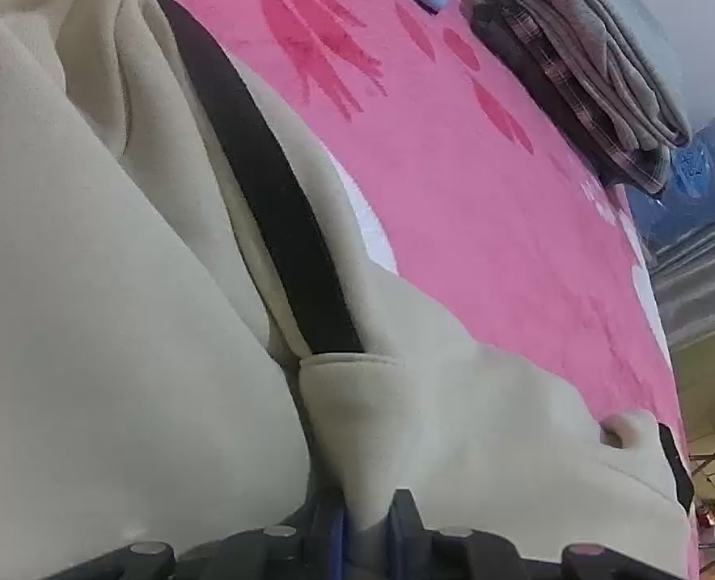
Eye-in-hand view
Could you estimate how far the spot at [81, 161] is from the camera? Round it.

0.10 m.

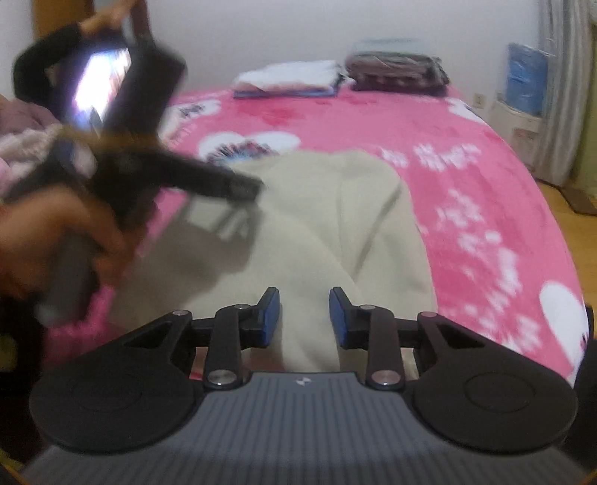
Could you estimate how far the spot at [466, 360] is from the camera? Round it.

0.06 m.

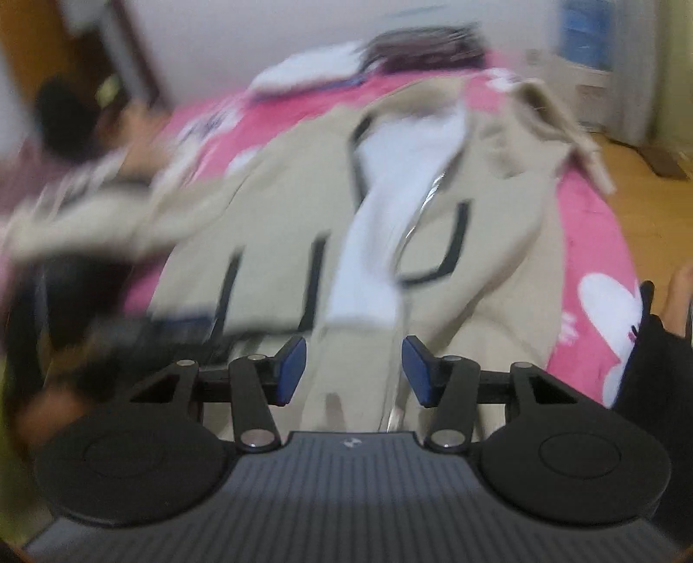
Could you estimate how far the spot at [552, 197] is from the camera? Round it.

0.29 m.

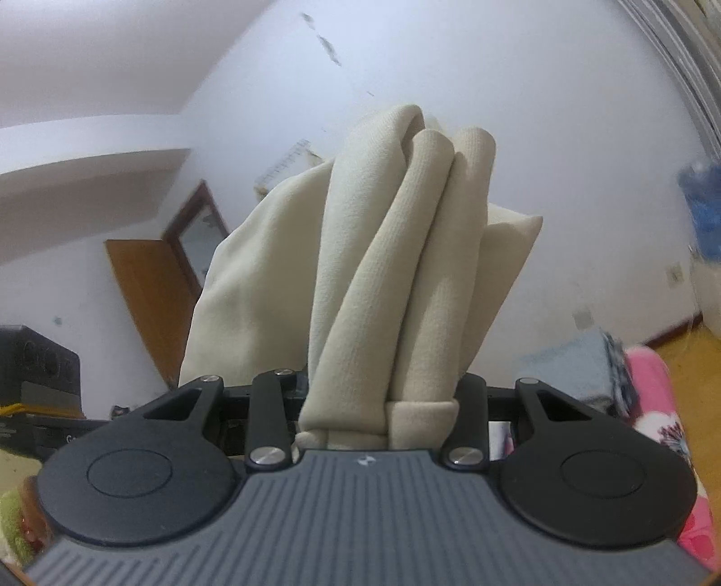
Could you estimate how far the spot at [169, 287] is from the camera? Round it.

2.39 m.

